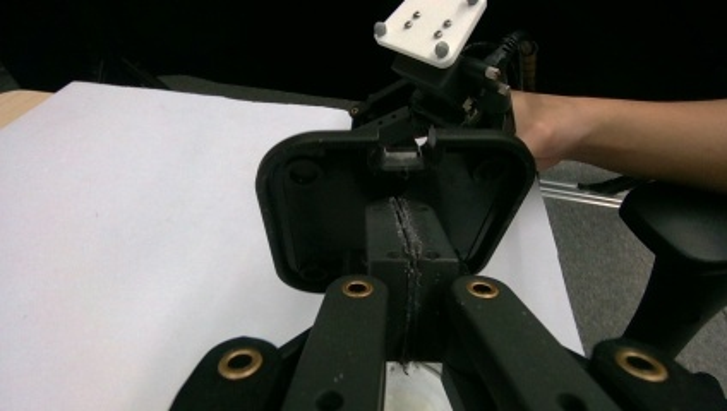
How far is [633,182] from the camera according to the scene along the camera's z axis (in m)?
1.193

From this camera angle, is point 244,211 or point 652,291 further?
point 652,291

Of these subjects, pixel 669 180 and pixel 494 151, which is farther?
pixel 669 180

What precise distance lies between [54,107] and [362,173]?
44.1 cm

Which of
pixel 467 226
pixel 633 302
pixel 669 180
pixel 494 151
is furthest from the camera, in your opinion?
pixel 633 302

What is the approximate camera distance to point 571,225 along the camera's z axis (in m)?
1.177

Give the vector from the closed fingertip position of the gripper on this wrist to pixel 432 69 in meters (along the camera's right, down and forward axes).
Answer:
(0.029, -0.082, 0.094)

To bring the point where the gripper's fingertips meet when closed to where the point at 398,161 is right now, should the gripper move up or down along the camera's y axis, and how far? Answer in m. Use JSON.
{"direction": "up", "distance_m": 0.018}

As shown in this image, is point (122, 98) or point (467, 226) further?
point (122, 98)

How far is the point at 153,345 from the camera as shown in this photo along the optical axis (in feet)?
0.699

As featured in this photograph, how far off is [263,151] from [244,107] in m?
0.083

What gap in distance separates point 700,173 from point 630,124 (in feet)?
0.252

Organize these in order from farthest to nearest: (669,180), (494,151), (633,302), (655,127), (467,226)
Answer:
(633,302) → (669,180) → (655,127) → (467,226) → (494,151)

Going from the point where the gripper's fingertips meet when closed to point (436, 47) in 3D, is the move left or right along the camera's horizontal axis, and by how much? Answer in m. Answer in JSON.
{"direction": "right", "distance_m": 0.027}

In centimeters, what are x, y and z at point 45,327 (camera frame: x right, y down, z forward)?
(-18.7, 7.3, 21.8)

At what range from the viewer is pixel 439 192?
0.351 feet

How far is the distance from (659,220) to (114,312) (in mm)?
395

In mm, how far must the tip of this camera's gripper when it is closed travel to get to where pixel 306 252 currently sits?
32

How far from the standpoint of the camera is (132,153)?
0.335 metres

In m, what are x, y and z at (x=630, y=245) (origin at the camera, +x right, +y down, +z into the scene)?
(0.820, 0.125, 1.125)

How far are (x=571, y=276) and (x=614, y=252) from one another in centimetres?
19.0

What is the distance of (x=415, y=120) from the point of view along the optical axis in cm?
24.4

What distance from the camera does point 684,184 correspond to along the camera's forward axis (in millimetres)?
305

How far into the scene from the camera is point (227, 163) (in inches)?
12.96

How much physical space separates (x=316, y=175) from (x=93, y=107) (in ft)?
1.336

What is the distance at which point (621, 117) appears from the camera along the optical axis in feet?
0.880

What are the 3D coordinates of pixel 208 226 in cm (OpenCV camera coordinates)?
(-11.5, 1.7, 27.8)
